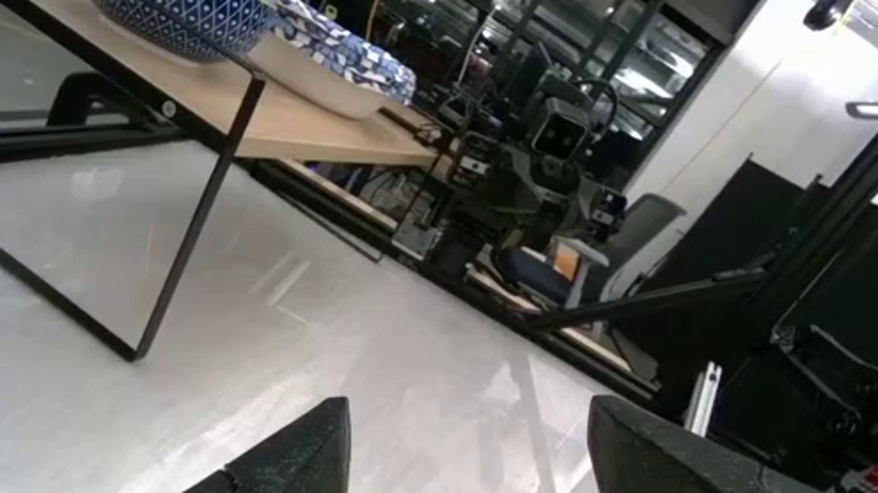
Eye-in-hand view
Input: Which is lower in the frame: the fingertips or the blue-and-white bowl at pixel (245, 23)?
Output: the fingertips
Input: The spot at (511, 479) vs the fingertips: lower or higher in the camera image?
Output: lower
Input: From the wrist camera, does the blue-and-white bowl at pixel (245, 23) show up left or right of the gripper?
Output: left
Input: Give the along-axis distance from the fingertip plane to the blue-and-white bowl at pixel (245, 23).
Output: 28.7 cm
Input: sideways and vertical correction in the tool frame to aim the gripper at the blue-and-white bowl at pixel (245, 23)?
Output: 11.5 cm to the left, 10.8 cm up
